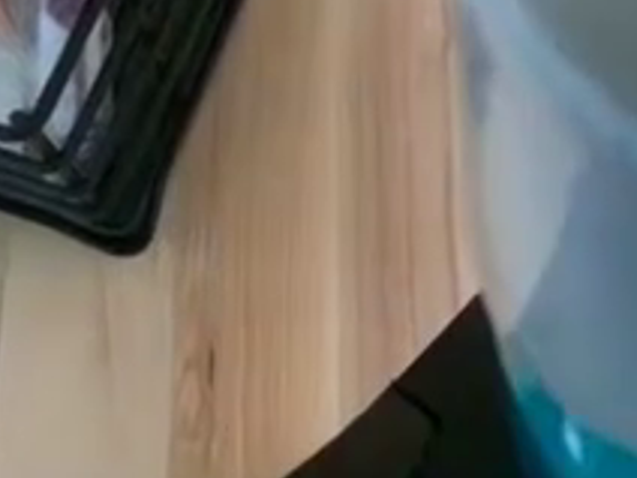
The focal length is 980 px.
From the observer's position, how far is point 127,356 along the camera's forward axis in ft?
0.907

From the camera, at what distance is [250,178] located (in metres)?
0.285

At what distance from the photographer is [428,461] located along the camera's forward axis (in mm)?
66

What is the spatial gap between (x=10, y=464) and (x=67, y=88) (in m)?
0.112

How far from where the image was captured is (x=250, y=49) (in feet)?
0.960

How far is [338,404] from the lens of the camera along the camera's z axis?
274mm

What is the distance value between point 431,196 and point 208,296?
2.65 inches

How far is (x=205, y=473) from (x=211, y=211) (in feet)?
0.228

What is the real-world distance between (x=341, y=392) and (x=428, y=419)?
205mm

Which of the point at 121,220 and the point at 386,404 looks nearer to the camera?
the point at 386,404

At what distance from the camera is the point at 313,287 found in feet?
0.917

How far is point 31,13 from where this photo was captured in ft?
0.633

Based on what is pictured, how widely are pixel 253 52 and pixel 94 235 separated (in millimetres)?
68

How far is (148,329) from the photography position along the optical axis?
0.911ft

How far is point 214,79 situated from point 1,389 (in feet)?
0.324

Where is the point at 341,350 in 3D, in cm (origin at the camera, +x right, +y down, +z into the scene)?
(0.7, 3.0, 27.6)

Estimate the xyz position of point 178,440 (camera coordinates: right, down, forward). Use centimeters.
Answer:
(-3.4, 5.2, 27.2)

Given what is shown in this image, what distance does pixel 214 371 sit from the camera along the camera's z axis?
10.84 inches

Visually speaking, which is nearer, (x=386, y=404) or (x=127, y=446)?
(x=386, y=404)

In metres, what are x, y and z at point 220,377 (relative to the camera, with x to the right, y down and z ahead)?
(-0.024, 0.036, 0.275)

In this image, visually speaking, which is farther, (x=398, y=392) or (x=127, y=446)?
(x=127, y=446)
